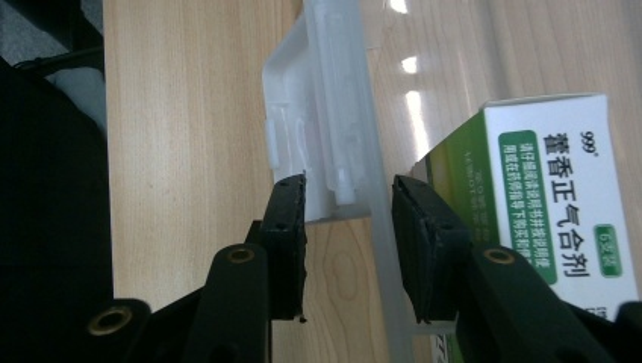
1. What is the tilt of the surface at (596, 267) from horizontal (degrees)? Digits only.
2
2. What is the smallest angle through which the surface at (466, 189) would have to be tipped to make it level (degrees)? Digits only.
89
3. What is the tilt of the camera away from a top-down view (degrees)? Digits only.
9
